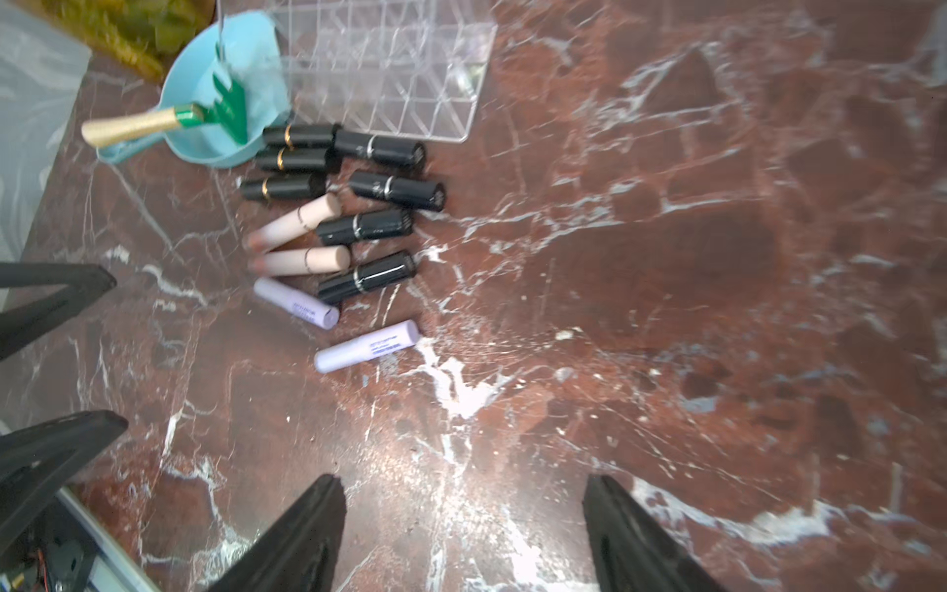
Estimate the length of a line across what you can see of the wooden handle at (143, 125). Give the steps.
True size ≈ 8.8 cm
Opposite edges: (82, 136), (178, 120)
Apparent size = √((178 - 82)² + (136 - 120)²) = 97 px
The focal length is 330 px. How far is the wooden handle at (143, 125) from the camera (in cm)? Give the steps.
Distance = focal length · true size / apparent size = 330 · 8.8 / 97 = 29.9 cm
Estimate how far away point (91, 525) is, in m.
0.33
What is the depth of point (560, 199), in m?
0.22
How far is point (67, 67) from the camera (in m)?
0.49
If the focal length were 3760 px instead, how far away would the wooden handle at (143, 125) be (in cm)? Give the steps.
Distance = focal length · true size / apparent size = 3760 · 8.8 / 97 = 341.1 cm
